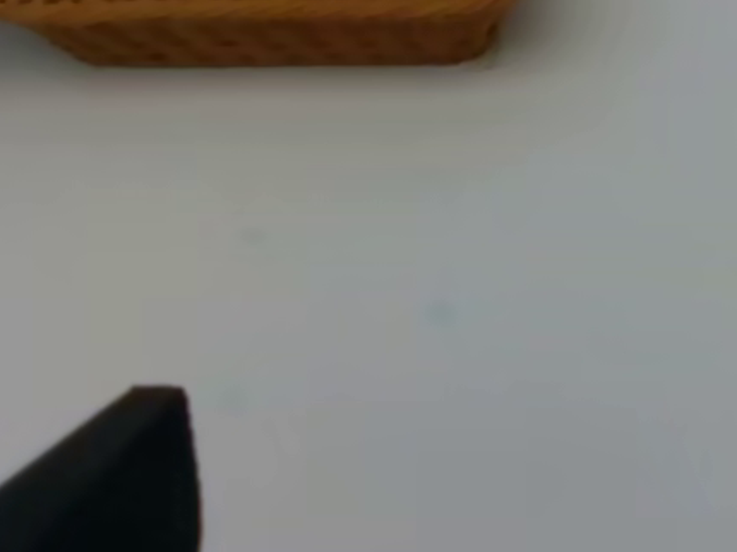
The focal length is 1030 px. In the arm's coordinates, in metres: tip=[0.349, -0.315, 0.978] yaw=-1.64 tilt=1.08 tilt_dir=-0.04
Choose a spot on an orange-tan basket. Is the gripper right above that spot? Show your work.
Orange-tan basket: pixel (364, 14)
Where the gripper would land: below the image
Offset right in the image ≈ -0.087 m
Offset up in the image ≈ 0.305 m
Image right, in the arm's axes = (cos(yaw), sin(yaw)) = (cos(-1.64), sin(-1.64)) = (-0.069, -0.998)
Image up, in the arm's axes = (-sin(yaw), cos(yaw)) = (0.998, -0.069)
Move = offset right · image right + offset up · image up = -0.087 · (-0.069, -0.998) + 0.305 · (0.998, -0.069) = (0.310, 0.066) m
New position = tip + move = (0.349, -0.315) + (0.310, 0.066) = (0.659, -0.249) m
Distance to move = √(0.310² + 0.066²) = 0.317 m
Lined up (within 0.02 m)? 0.317 ≥ 0.02, so no
